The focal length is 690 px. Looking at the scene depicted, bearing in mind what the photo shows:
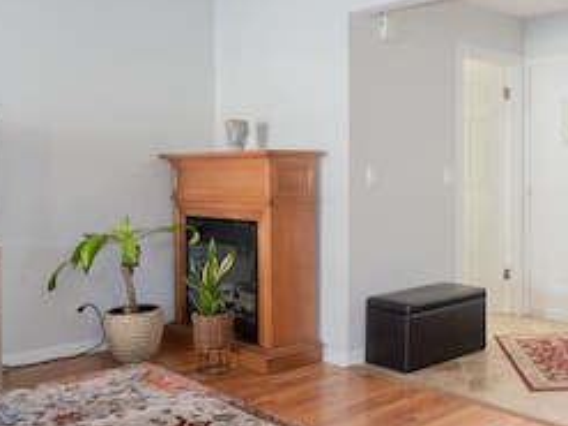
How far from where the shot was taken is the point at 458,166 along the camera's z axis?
493cm

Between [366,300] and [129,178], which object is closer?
[366,300]

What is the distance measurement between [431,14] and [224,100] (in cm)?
174

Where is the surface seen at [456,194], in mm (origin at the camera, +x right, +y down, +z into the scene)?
(1266, -130, 4938)

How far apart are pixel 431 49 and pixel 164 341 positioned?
2.82 m

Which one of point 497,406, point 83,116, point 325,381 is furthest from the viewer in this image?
point 83,116

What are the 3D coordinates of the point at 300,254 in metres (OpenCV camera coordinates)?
(0.13, 0.25, 4.50)

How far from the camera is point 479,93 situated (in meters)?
5.75

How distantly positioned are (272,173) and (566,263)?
2.62 m

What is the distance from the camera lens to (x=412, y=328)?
418 centimetres

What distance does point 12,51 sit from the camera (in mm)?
4894

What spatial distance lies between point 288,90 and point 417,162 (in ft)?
3.31

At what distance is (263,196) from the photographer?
4.38 meters

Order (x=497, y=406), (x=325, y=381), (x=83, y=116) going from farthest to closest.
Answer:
(x=83, y=116)
(x=325, y=381)
(x=497, y=406)

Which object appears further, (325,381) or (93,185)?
(93,185)

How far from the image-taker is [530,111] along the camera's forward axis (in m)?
5.53

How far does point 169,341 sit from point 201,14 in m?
2.43

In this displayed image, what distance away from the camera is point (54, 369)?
192 inches

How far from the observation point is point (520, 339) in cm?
484

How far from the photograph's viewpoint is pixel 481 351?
4571 mm

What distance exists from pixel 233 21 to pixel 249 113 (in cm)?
74

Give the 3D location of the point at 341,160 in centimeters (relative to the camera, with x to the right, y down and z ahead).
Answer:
(38, -34, 438)
